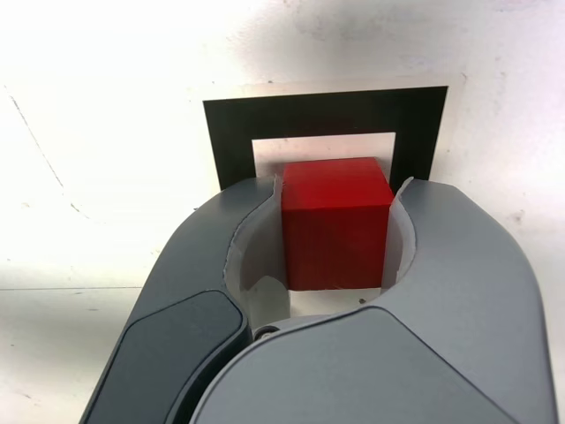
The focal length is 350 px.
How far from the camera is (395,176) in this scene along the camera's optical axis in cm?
15.8

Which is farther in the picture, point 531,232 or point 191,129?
point 531,232

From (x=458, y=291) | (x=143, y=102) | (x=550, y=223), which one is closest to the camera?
(x=458, y=291)

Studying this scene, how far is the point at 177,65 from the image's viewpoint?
13.2 centimetres

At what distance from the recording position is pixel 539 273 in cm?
19.2

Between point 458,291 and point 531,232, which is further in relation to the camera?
point 531,232

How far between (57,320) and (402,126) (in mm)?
246

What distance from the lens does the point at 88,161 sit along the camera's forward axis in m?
0.16

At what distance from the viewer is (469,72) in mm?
130

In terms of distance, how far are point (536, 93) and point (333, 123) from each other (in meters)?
0.08

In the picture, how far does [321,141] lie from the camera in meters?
0.15

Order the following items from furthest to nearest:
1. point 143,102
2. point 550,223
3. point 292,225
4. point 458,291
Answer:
point 550,223 → point 143,102 → point 292,225 → point 458,291

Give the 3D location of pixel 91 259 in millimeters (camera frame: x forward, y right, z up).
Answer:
(196, -108, -27)

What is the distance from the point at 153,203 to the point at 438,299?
143 mm

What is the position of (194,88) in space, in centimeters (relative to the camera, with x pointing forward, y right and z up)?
(13.7, -3.4, 4.9)

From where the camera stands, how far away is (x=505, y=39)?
4.84 inches

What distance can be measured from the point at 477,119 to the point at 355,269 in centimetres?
8.2

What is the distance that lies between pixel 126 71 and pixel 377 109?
0.331 ft

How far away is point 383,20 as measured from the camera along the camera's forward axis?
12.1 centimetres

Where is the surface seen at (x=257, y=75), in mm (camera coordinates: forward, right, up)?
(133, -9, 53)

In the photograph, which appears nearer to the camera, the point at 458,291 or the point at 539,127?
the point at 458,291

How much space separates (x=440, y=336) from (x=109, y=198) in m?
0.16

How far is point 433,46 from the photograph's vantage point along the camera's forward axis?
0.410 feet
